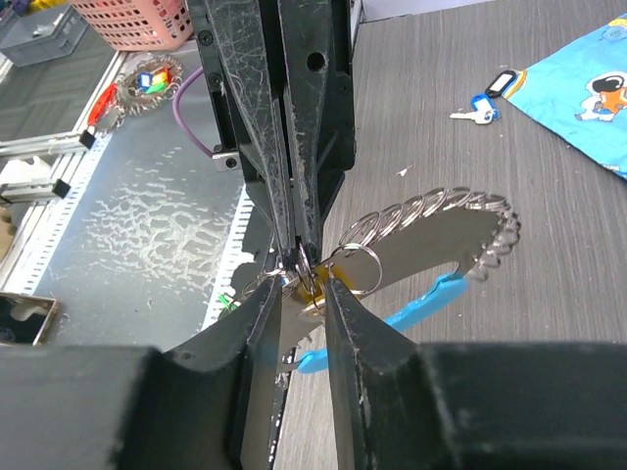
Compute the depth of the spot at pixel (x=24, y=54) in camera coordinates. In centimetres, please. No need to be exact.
Approximately 299 centimetres
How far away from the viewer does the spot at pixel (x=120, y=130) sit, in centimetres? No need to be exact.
Approximately 75 centimetres
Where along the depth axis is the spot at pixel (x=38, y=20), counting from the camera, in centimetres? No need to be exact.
Approximately 301 centimetres
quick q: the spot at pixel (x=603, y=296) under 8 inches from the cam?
No
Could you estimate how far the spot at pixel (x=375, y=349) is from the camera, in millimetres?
Approximately 79 millimetres
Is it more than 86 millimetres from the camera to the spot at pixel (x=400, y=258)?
Yes
